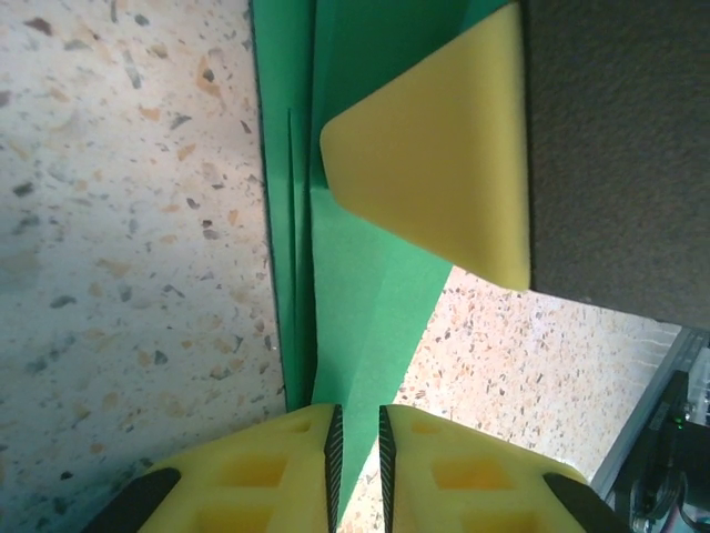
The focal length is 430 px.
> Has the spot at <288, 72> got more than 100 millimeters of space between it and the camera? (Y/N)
N.
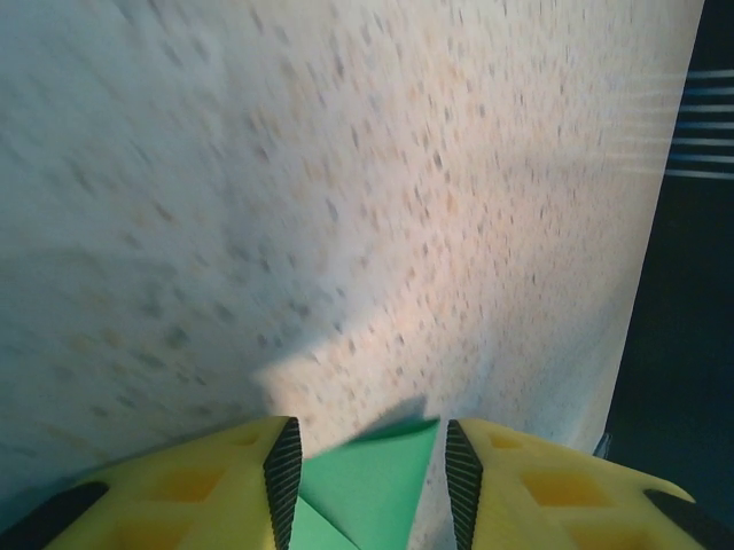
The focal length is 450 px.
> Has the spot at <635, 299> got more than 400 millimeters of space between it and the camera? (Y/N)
Y.
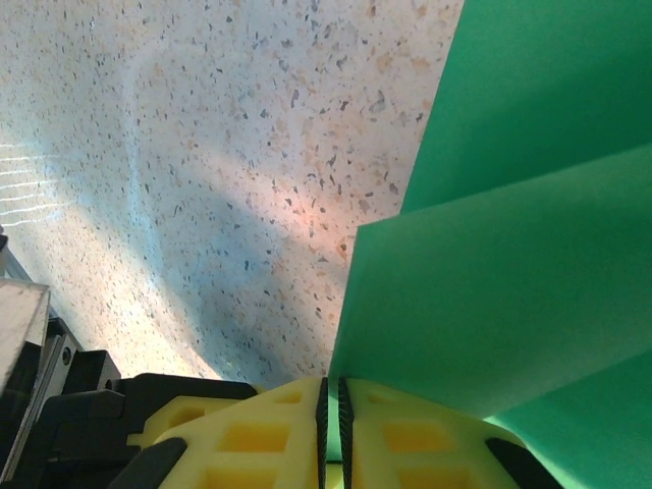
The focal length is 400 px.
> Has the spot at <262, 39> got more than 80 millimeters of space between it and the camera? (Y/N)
Y.
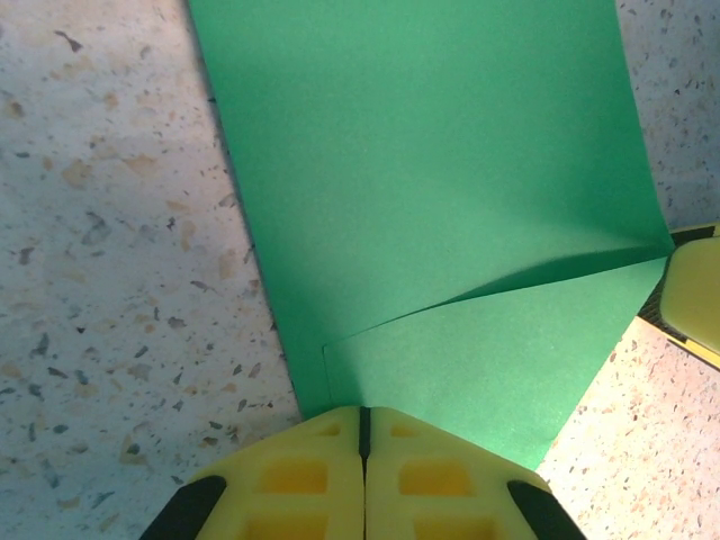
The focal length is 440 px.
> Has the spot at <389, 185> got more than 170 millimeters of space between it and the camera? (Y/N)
N.
